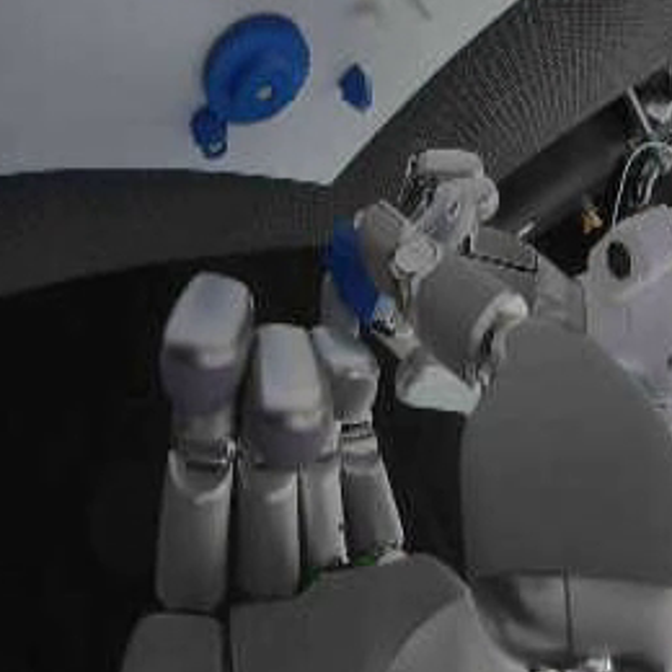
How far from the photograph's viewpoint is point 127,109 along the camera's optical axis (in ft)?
0.533

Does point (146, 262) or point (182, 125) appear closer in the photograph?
point (182, 125)

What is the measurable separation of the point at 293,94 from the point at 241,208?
13.9cm

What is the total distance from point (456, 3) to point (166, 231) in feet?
0.864

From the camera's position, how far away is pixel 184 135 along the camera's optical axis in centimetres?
20.3

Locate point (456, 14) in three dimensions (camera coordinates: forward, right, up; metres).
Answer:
(0.200, 0.076, 0.186)

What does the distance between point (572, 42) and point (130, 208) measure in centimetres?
42.9

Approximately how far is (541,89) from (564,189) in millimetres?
1116

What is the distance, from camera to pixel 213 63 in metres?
0.158

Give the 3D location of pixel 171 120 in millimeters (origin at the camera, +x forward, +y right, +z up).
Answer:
(187, -101, 102)

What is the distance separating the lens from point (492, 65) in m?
0.273

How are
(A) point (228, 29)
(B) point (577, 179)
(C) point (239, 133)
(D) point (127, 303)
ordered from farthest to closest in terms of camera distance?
(B) point (577, 179) → (D) point (127, 303) → (C) point (239, 133) → (A) point (228, 29)

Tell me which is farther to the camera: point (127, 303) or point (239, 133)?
point (127, 303)

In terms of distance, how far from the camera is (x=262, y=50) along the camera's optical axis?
0.161 meters

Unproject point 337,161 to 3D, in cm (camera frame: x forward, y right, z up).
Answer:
(32.3, -0.2, 13.4)

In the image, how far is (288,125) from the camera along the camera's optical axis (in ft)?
0.807

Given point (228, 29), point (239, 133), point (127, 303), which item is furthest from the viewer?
point (127, 303)

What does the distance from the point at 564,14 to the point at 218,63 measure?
295mm

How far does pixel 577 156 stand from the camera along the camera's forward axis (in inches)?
42.16

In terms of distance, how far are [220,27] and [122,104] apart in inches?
2.38

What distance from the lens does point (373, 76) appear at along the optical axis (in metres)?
0.235

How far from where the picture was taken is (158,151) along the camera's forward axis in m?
0.201

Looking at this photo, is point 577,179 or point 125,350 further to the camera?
point 577,179
